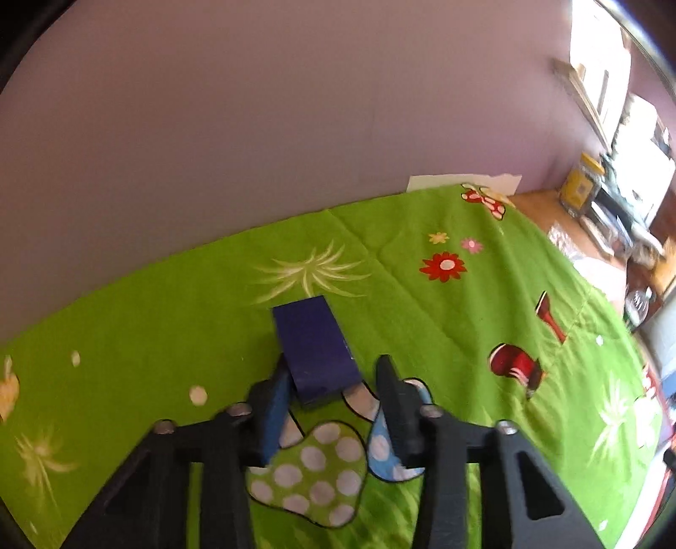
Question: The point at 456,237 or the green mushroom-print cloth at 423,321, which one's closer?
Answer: The green mushroom-print cloth at 423,321

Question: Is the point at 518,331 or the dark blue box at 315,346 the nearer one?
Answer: The dark blue box at 315,346

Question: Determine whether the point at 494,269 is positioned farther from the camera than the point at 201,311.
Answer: Yes

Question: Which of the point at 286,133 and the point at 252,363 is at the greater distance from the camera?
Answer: The point at 286,133

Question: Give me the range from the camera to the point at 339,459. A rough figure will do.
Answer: Approx. 10 cm

